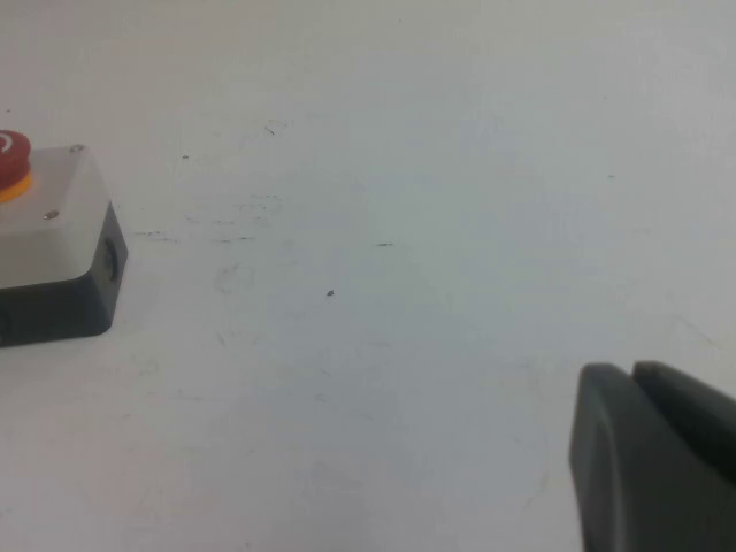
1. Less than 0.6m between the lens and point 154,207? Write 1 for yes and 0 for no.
1
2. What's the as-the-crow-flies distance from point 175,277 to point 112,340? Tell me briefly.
I'd say 0.049m.
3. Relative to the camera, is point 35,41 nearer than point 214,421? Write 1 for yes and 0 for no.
0
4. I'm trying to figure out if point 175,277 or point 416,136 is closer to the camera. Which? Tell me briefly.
Point 175,277 is in front.
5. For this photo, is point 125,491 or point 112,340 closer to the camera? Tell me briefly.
Closer: point 125,491
